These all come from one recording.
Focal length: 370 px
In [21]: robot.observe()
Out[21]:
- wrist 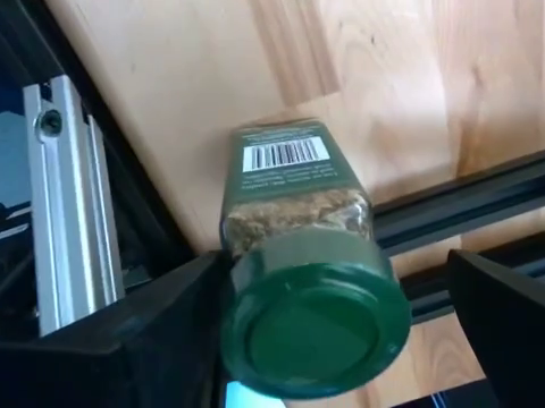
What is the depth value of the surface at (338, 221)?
Approximately 0.094 meters.
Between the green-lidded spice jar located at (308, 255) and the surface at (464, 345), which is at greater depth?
The surface at (464, 345).
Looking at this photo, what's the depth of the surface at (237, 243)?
Approximately 0.098 meters.
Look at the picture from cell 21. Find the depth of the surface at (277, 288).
Approximately 0.077 meters.
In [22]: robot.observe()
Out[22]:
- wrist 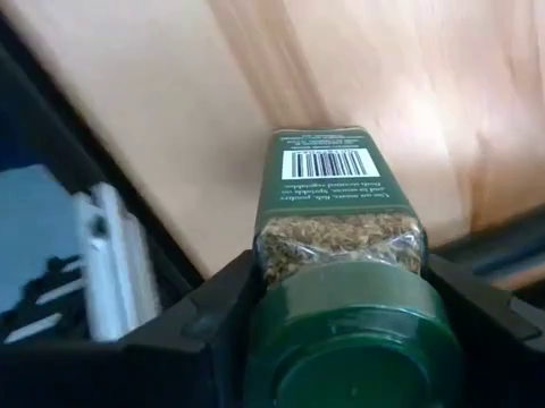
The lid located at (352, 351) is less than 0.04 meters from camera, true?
No.
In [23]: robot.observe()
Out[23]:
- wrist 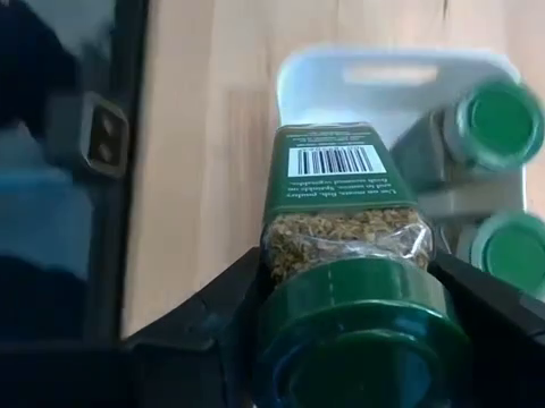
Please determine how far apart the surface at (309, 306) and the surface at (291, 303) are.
Approximately 0.005 meters.
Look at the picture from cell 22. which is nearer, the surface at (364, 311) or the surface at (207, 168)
The surface at (364, 311).
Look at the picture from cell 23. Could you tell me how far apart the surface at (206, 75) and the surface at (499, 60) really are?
Approximately 0.201 meters.
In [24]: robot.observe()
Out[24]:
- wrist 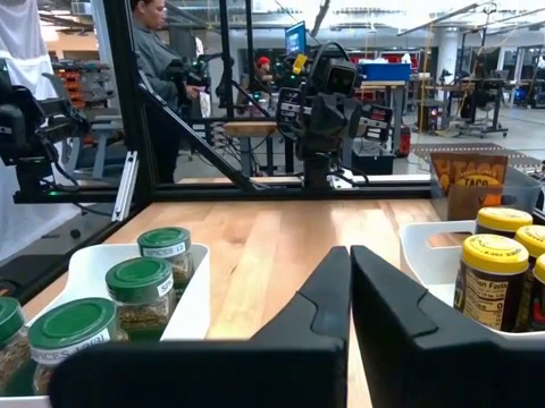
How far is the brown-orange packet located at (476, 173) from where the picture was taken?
Approximately 0.541 meters.
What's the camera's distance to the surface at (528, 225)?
Approximately 0.309 meters.
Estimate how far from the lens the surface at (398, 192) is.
Approximately 0.747 meters.
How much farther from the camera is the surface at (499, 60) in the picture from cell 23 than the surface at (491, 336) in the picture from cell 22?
0.124 meters.
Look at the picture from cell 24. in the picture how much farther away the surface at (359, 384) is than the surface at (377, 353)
Approximately 0.220 meters.
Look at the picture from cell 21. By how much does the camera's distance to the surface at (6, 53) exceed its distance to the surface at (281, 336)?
Approximately 0.069 meters.
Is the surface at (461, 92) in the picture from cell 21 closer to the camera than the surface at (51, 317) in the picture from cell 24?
Yes.
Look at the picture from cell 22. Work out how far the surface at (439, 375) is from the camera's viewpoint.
Approximately 0.066 meters.
